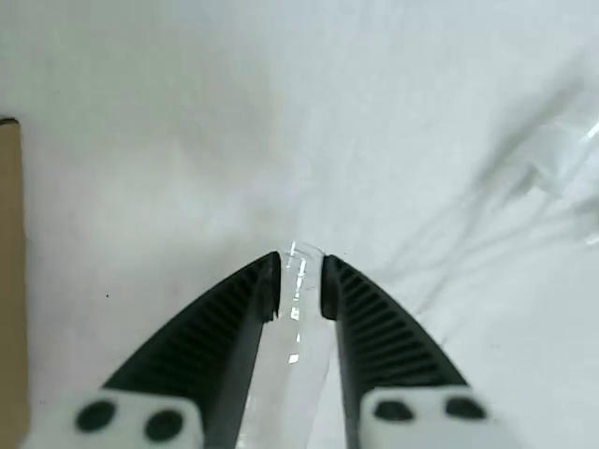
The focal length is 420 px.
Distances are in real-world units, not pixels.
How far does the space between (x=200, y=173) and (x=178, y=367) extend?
0.088 m

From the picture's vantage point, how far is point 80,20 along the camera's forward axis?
14.2 centimetres

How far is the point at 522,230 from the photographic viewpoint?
17.2 cm

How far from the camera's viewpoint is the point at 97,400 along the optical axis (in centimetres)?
7.7

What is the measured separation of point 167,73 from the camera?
0.149 metres

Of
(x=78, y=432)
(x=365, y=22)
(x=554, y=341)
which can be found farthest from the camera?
(x=554, y=341)

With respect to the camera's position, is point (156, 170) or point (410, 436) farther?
point (156, 170)

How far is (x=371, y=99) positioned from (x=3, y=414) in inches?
7.41

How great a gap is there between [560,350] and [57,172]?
22.3cm

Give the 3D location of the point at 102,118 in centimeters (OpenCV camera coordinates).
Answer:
(-7.4, -3.9, 15.3)

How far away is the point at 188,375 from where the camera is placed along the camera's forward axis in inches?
3.46

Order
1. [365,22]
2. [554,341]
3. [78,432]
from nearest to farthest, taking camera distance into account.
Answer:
[78,432], [365,22], [554,341]

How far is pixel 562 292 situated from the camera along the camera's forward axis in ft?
0.595

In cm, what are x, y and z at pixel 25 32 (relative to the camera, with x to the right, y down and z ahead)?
(-9.6, -6.6, 14.3)

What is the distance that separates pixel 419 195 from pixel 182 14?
10.8 centimetres

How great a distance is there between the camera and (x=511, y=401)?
0.650ft

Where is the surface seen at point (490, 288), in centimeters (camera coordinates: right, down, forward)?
(7.8, 2.7, 18.0)

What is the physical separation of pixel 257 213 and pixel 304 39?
6.6cm

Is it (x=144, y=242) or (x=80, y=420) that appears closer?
(x=80, y=420)

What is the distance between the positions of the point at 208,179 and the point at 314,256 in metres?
0.053

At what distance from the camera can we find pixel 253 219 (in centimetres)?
16.8

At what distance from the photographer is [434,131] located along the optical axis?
159 millimetres

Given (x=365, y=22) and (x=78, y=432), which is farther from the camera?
(x=365, y=22)
